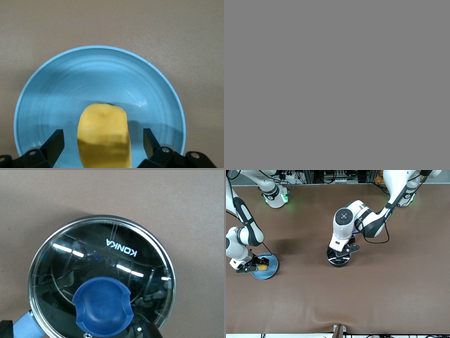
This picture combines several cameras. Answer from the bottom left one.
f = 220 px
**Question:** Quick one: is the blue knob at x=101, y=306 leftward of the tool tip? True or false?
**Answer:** false

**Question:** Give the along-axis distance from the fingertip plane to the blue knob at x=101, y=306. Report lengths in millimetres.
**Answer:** approximately 49 mm

